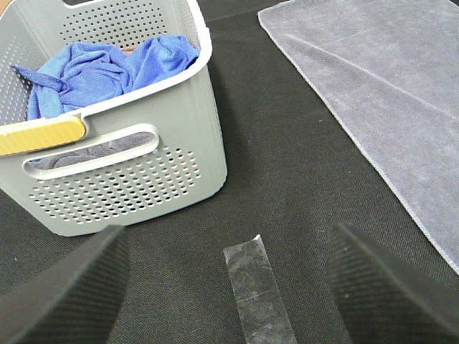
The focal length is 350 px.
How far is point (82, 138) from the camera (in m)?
0.296
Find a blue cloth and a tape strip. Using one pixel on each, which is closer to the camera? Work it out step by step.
Blue cloth: pixel (87, 74), depth ~ 51.6 cm
Tape strip: pixel (263, 315), depth ~ 34.5 cm
Depths: 34.5 < 51.6
Answer: tape strip
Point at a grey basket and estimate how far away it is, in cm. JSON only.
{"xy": [145, 182], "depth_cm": 37.5}
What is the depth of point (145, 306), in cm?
36.9
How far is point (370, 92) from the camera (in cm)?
52.2
